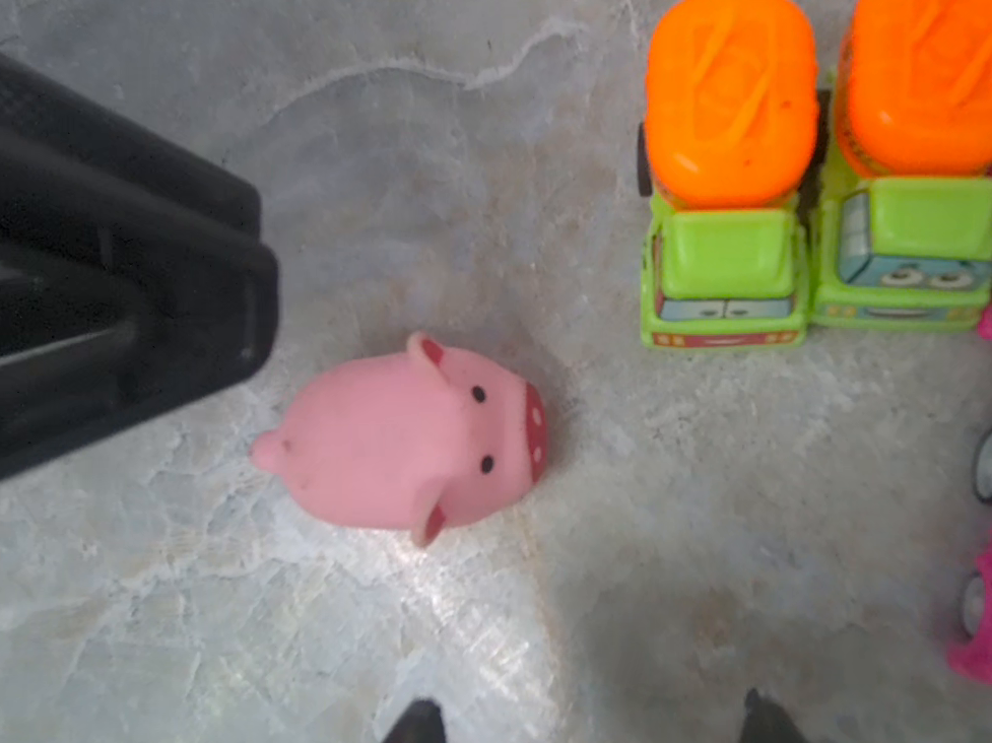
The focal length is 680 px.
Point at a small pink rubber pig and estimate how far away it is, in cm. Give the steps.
Position in the image: (397, 438)
Endpoints: (292, 498), (532, 384)
Apparent span = √((532 − 292)² + (498 − 384)²) = 266 px
Real span ≈ 4.6 cm
Depth = focal length × real span / apparent span = 680 × 4.6 / 266 = 11.8 cm
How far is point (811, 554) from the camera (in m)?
0.126
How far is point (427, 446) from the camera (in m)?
0.114
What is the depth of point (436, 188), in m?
0.144
